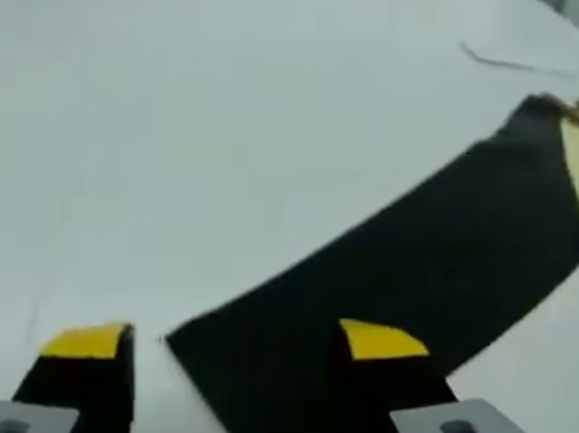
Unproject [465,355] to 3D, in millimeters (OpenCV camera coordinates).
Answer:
(100, 78, 177)

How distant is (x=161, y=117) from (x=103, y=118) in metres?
0.051

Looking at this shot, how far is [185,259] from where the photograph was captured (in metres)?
0.198

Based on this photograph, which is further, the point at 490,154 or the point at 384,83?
the point at 384,83

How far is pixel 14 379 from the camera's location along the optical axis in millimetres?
135

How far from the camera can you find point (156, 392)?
0.151 metres

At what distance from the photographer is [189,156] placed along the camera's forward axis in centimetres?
24.8

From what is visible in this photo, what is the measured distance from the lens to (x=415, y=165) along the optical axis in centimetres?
26.8

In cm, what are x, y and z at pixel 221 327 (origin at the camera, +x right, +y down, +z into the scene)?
(-3.2, 5.6, 17.5)

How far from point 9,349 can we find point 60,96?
0.796 feet

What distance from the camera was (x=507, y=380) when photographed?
0.554 feet

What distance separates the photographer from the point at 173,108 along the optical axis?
280mm

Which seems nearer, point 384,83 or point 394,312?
point 394,312

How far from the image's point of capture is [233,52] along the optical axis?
350 millimetres

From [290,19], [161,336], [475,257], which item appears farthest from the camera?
[290,19]

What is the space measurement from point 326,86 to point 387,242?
172 mm

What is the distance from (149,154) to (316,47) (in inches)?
9.19

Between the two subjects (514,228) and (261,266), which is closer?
(261,266)

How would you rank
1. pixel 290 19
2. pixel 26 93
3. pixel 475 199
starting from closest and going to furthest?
pixel 475 199 → pixel 26 93 → pixel 290 19

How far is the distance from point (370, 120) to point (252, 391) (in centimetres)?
22.9

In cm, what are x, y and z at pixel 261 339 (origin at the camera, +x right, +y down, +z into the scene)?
(-1.2, 6.1, 17.4)

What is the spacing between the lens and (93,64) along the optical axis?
31.9 cm

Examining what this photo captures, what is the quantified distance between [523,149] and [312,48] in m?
0.248
